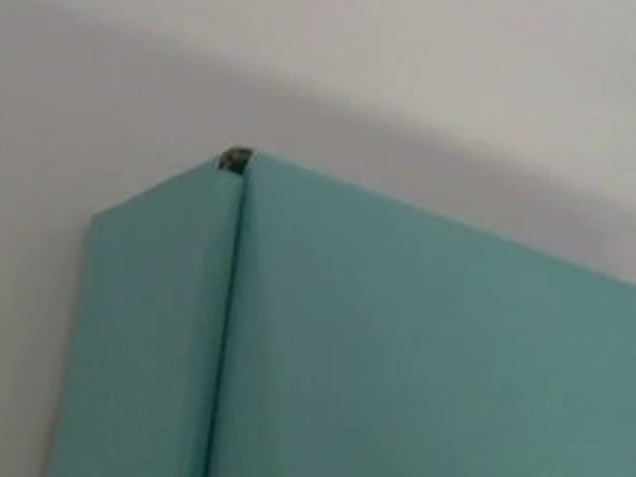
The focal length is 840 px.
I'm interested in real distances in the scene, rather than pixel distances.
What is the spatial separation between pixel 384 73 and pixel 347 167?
23mm

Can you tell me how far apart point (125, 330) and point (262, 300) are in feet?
0.088

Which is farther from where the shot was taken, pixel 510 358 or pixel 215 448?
pixel 510 358

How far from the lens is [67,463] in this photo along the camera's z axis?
12.1 centimetres

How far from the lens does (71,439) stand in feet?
0.401

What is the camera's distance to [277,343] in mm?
98

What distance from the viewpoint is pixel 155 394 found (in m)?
0.105

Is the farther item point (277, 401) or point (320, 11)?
point (320, 11)

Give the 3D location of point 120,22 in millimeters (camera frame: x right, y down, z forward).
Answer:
(-34, -37, 146)

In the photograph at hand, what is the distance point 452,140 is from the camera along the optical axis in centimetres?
18.9

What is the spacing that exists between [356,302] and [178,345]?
0.023m

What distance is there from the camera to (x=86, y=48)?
142 millimetres

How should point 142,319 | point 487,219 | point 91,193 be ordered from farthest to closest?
point 487,219, point 91,193, point 142,319

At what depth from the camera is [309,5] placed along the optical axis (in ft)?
0.560

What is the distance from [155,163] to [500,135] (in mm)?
87

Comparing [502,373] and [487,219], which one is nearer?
[502,373]

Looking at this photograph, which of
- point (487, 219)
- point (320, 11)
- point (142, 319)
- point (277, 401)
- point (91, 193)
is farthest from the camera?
point (487, 219)

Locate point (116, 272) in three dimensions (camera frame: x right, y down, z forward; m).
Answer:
(-0.031, 0.005, 0.126)

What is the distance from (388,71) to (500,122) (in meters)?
0.033

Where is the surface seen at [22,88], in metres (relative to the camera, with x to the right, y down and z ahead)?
(-0.047, -0.024, 0.134)

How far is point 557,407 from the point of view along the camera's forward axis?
0.397 ft

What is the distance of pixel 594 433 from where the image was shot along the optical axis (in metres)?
0.123
